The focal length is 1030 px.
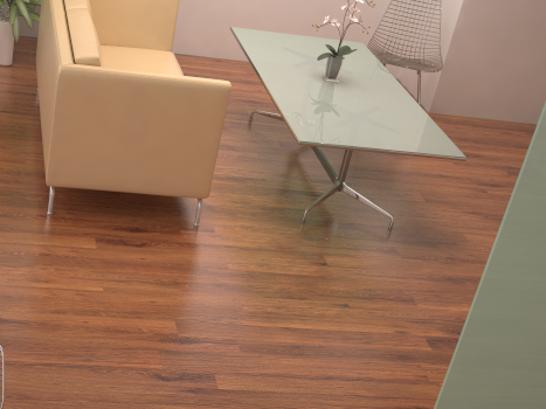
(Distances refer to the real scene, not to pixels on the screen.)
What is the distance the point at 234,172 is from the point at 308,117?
2.44 feet

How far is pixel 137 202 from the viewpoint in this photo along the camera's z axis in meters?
5.60

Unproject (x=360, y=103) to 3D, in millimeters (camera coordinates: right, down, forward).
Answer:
(498, -575, 6065)

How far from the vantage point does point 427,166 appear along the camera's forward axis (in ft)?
22.8

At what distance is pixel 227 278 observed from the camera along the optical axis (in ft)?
16.6

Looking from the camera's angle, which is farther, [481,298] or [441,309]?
[441,309]

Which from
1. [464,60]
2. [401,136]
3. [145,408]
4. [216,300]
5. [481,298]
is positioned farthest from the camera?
[464,60]

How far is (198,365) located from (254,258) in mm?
1070

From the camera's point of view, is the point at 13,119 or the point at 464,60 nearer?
the point at 13,119

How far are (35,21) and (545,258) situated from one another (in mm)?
5201

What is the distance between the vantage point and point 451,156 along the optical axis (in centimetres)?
560

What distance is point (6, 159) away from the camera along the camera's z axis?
575 cm

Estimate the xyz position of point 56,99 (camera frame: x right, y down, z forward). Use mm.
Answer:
(-1050, -509, 4995)

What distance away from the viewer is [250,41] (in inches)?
265

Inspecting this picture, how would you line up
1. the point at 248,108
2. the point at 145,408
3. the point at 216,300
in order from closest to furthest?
the point at 145,408, the point at 216,300, the point at 248,108

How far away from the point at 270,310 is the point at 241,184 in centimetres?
139

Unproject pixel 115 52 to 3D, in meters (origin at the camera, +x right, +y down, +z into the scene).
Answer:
(-0.99, -0.95, 6.49)

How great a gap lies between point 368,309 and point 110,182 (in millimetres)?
1452

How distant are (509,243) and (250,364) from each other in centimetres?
144

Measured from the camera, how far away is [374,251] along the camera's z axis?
5663 mm

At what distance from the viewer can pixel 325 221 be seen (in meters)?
5.88

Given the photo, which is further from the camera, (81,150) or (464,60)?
(464,60)

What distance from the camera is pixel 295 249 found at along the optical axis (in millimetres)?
5494
